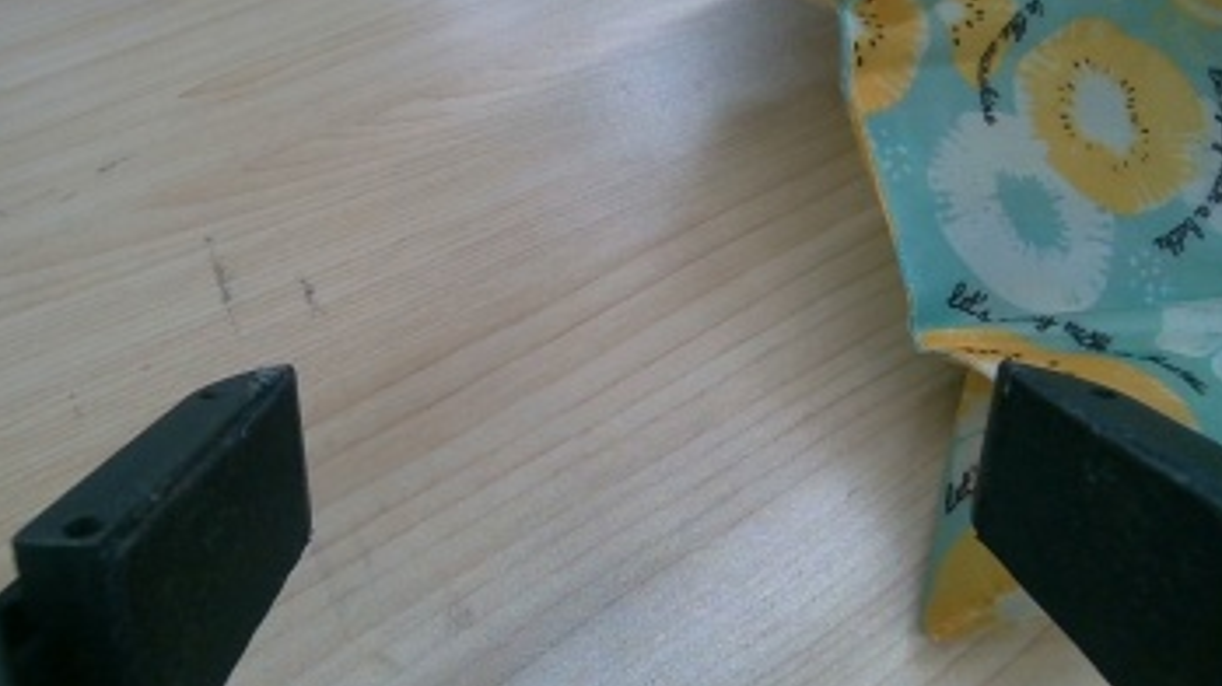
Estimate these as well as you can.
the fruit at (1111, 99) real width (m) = 0.042
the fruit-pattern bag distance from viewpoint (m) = 0.160
